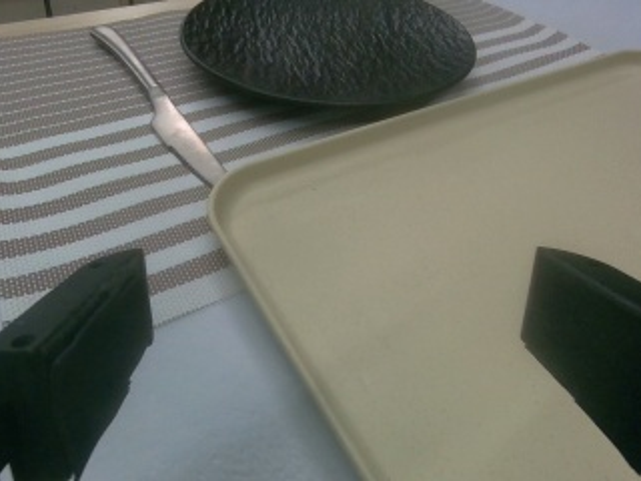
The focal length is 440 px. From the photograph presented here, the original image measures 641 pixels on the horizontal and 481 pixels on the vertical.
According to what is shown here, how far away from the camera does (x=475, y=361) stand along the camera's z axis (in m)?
0.171

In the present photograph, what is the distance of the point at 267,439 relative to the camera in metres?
0.147

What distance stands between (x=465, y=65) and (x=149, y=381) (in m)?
0.273

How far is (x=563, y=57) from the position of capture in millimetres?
372

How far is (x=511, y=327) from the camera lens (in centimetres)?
18.3

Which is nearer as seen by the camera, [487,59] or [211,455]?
[211,455]

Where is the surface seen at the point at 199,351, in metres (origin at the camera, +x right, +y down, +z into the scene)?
(-0.047, 0.043, 0.164)

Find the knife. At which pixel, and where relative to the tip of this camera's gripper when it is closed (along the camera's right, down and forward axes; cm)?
(173, 121), offset (-9.2, -7.8, 14.1)

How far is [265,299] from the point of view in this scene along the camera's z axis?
0.176 metres

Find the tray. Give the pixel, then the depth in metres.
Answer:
[473, 201], 0.232 metres

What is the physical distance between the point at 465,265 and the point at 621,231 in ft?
0.310

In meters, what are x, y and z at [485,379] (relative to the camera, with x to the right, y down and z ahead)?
(0.062, 0.052, 0.166)

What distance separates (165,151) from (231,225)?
7.4 centimetres

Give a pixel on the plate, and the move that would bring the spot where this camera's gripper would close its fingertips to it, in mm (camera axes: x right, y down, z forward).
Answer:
[325, 45], offset (0, -154, 214)

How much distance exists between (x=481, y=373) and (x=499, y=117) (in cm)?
18.7

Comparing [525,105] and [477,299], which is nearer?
[477,299]

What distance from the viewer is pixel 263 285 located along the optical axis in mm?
180

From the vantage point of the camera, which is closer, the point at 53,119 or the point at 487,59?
the point at 53,119

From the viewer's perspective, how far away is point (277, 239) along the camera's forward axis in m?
0.198

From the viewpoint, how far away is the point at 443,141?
264mm
